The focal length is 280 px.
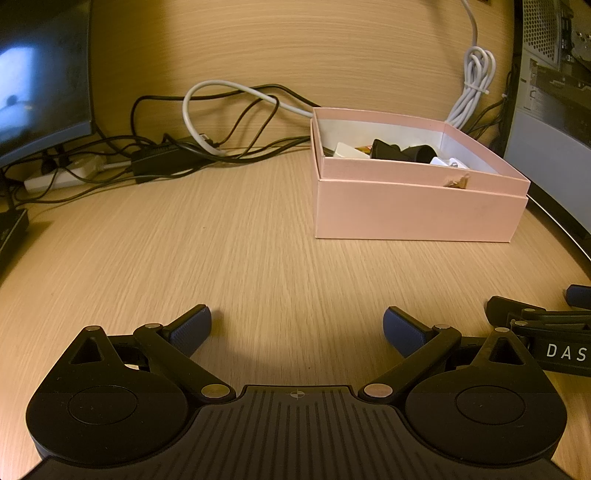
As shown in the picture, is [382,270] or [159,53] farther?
[159,53]

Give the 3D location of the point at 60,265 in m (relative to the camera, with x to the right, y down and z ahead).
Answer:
(-0.223, 0.020, 0.191)

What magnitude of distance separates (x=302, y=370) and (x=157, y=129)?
0.401 meters

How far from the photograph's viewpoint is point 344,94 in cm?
35.1

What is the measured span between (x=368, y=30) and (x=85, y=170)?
46.8 centimetres

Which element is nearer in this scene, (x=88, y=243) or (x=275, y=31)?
(x=88, y=243)

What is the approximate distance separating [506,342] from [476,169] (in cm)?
27.1

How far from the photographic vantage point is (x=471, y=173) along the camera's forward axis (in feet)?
0.592

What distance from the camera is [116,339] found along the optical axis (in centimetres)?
8.0

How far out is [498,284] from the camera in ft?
0.581

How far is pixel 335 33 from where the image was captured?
29.4 centimetres

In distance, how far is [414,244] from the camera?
0.709 feet

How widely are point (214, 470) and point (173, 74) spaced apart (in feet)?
1.419

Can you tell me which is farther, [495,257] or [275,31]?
[275,31]

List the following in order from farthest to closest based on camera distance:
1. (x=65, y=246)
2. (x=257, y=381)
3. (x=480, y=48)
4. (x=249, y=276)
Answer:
(x=480, y=48)
(x=65, y=246)
(x=249, y=276)
(x=257, y=381)

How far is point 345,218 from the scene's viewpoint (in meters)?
0.208

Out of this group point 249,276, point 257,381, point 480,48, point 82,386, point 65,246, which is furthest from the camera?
point 480,48

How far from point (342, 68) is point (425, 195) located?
0.823 feet

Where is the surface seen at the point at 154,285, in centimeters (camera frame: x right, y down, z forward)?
(-10.2, 3.0, 18.0)

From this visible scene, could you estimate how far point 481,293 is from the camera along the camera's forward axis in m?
0.171

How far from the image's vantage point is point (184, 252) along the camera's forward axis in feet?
0.684

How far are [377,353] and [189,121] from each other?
305 millimetres

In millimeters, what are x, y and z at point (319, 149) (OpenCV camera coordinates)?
(18, -72, 201)
